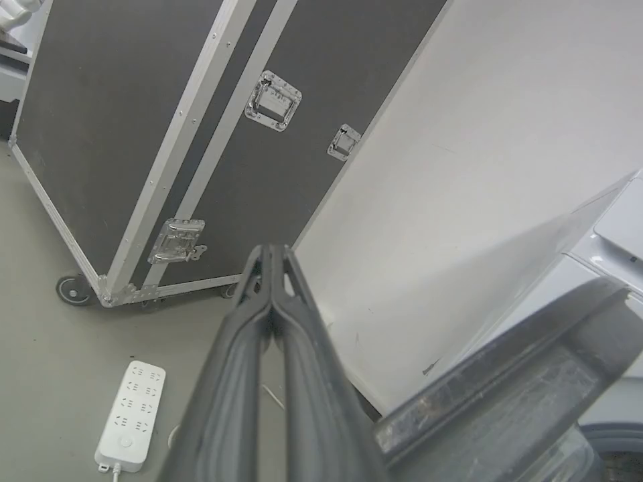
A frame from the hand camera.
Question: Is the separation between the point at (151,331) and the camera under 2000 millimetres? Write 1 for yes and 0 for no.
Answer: 1

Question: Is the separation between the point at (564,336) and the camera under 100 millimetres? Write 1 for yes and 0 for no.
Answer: 0

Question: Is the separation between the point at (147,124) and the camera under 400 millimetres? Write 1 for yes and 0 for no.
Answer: 0

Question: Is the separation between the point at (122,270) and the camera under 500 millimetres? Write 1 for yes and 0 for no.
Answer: 0

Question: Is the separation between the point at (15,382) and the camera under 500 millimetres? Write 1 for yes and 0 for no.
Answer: 0

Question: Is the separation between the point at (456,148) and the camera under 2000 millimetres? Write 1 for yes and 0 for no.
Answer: 1

